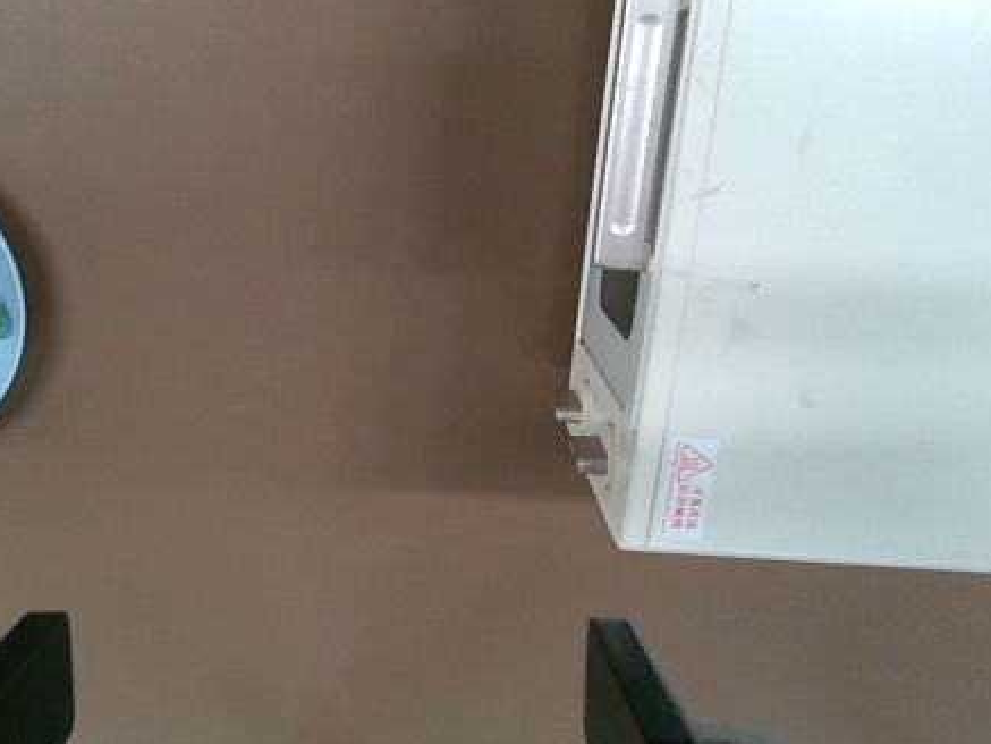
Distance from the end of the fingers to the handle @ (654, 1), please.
That's about 32.6 cm.
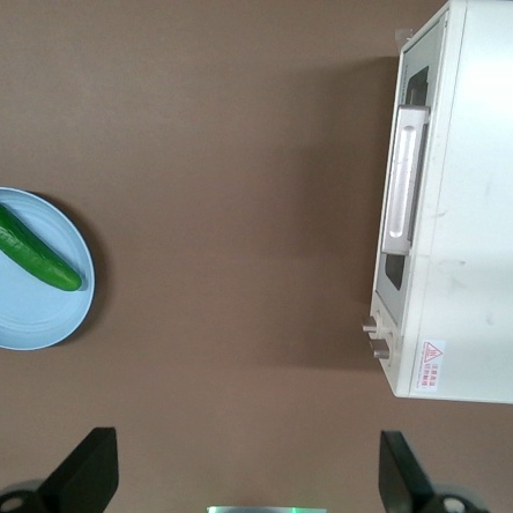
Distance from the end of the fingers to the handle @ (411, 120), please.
That's about 32.8 cm.
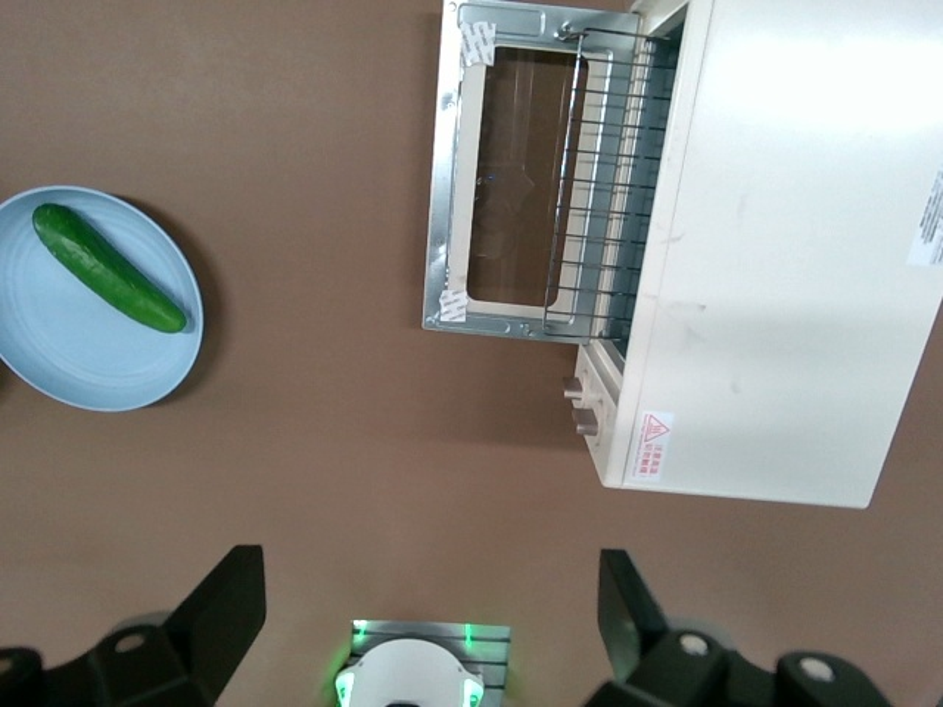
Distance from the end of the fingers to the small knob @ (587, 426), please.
That's about 31.1 cm.
